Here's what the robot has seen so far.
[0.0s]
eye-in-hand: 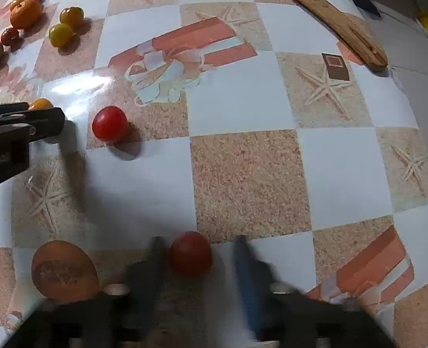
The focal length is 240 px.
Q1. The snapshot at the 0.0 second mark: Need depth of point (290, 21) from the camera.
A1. Around 16.5 centimetres.

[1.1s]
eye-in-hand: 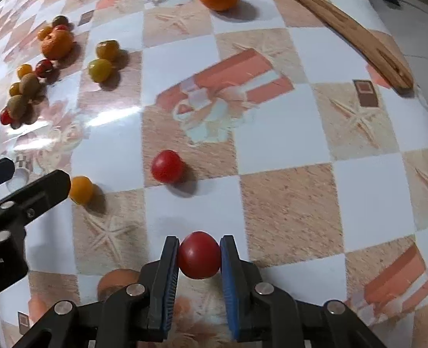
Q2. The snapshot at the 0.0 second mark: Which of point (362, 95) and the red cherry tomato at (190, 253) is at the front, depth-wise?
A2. The red cherry tomato at (190, 253).

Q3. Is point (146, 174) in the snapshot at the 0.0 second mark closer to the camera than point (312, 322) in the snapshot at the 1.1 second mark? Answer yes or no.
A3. No.

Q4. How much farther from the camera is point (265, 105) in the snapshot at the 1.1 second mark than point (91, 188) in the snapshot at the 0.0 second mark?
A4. 3.6 centimetres.

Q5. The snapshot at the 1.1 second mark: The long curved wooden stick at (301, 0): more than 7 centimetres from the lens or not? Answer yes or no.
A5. Yes.

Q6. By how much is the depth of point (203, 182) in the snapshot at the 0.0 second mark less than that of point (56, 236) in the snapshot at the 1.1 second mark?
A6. 2.9 centimetres.

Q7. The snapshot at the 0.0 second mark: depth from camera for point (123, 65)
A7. Around 14.9 centimetres.

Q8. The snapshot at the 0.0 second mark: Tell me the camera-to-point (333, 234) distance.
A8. Around 12.7 centimetres.

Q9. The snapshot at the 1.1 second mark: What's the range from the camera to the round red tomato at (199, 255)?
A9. Around 10.2 centimetres.

